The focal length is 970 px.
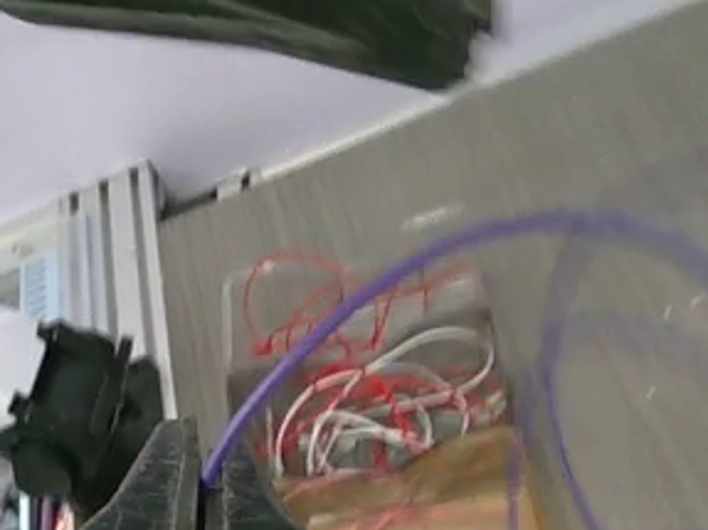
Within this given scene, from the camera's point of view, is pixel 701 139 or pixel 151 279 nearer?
pixel 701 139

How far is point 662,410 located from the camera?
55.7 cm

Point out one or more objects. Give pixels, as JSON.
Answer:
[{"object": "cable", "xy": [297, 358]}]

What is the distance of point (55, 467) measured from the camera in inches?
20.44

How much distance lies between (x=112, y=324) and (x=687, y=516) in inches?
16.63

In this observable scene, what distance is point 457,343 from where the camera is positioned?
1.837 ft

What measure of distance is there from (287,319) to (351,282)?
5.1cm

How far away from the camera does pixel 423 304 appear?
0.634m

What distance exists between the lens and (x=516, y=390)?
0.592m

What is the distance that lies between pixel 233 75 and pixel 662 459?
1.463 feet

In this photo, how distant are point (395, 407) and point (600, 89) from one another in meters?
0.305

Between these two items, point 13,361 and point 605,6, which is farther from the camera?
point 605,6

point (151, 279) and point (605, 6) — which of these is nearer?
point (151, 279)

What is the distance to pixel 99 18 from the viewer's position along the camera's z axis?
0.454 feet

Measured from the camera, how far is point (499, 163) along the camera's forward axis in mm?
709

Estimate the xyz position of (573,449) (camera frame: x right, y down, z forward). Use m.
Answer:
(0.122, 0.105, 0.557)

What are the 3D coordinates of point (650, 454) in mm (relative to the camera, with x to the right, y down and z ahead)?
(159, 104, 543)

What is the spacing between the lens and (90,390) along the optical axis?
0.534 m
